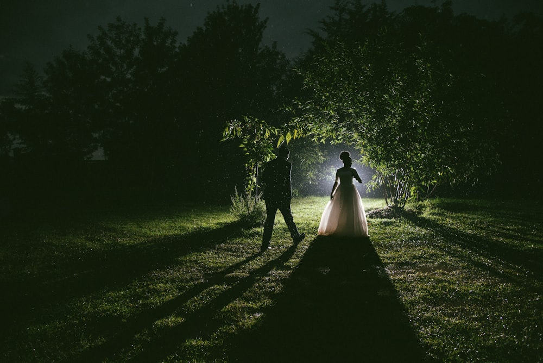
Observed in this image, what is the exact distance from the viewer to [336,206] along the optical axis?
26.8ft

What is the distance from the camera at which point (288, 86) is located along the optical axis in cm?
2139

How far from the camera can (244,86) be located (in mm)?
18859

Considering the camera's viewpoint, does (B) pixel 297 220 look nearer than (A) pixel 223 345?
No

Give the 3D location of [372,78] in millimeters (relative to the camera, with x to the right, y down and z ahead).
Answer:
(3204, -3255, 10117)

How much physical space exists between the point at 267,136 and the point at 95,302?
22.6 feet

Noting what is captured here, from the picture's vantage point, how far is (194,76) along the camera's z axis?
19.4 m

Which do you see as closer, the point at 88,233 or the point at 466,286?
the point at 466,286

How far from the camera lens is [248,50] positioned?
736 inches

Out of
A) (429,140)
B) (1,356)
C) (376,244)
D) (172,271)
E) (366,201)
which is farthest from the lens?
(366,201)

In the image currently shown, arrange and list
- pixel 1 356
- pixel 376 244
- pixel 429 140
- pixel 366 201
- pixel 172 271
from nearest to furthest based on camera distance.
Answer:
pixel 1 356, pixel 172 271, pixel 376 244, pixel 429 140, pixel 366 201

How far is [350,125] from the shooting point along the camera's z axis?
37.7 feet

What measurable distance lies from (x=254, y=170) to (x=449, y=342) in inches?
332

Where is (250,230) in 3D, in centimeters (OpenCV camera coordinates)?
(-63, 145, 946)

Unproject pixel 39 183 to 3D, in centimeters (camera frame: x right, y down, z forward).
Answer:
(-1659, 14, 2286)

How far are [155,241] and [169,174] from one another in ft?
45.3

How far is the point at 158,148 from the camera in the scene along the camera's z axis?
72.1ft

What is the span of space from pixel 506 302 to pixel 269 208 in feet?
14.6

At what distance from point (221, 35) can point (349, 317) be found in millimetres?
18032

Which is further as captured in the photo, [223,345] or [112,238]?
[112,238]

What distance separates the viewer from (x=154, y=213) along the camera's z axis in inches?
542

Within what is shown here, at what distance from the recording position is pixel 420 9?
67.6 feet

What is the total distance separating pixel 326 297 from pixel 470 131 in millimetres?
8384
